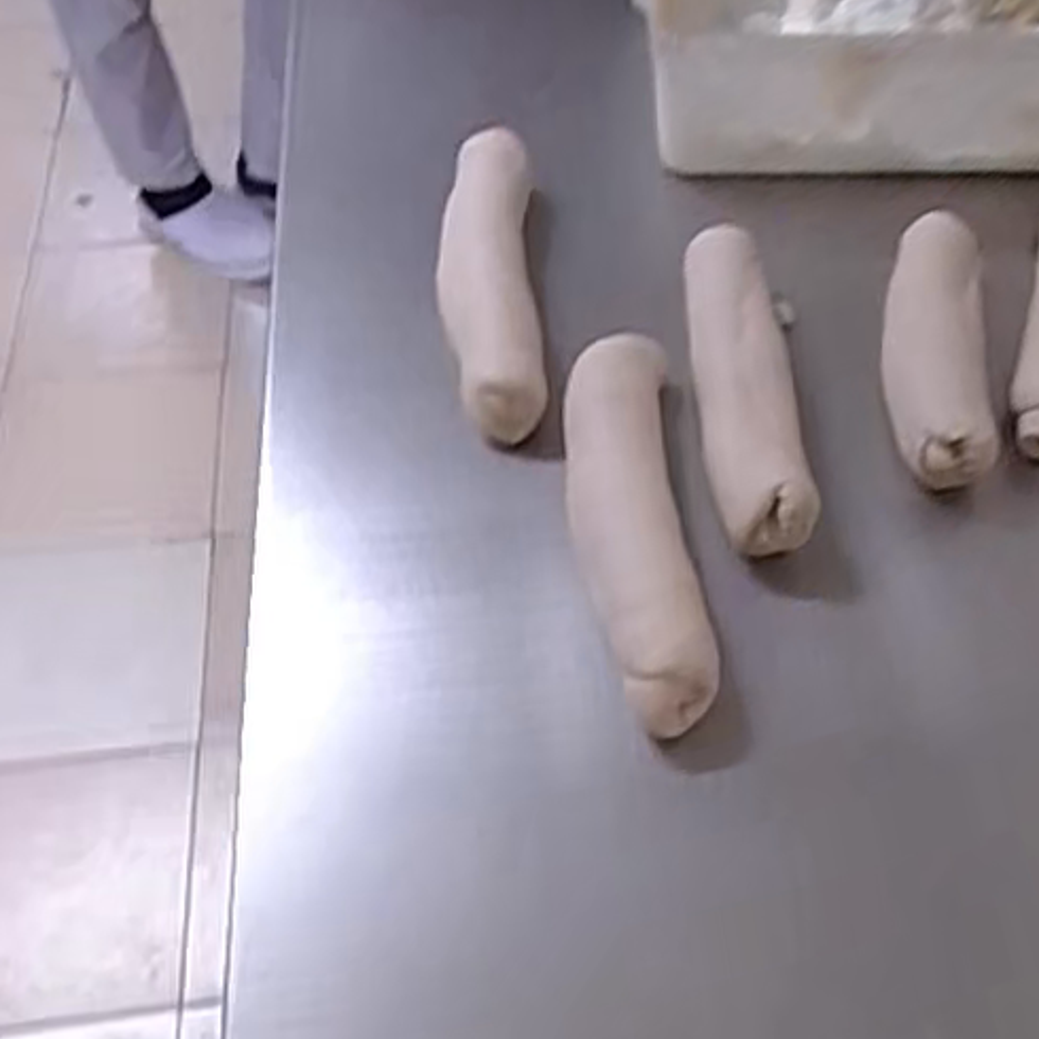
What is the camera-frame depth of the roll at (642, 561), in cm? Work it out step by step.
Opposite edges: (596, 340), (672, 741)
Real size across the line of sight ≈ 19.3 cm
Apparent size = √((672 - 596)² + (741 - 340)²) = 408 px
Focal length ≈ 1280 px
Distance from the camera = focal length × real size / apparent size = 1280 × 19.3 / 408 = 60.5 cm
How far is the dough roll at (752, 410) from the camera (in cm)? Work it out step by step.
Opposite edges: (708, 227), (777, 554)
Real size across the line of sight ≈ 17.1 cm
Apparent size = √((777 - 708)² + (554 - 227)²) = 334 px
Distance from the camera = focal length × real size / apparent size = 1280 × 17.1 / 334 = 65.5 cm
